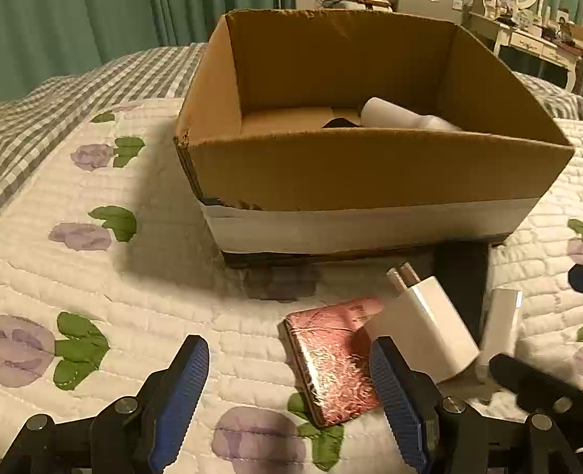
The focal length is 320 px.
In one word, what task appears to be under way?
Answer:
Tidying
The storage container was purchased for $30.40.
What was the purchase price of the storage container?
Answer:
The storage container was purchased for $30.40.
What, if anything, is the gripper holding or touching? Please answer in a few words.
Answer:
A small white box-like item
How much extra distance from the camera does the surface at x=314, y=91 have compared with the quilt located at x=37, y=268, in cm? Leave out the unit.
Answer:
14.1
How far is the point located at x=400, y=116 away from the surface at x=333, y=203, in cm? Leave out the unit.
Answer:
14.7
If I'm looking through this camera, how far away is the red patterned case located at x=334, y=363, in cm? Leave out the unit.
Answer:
16.5
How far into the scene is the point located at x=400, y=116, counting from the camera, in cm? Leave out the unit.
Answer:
24.9
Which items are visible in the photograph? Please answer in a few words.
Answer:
Open brown box, floral bedding, small items, black gripper
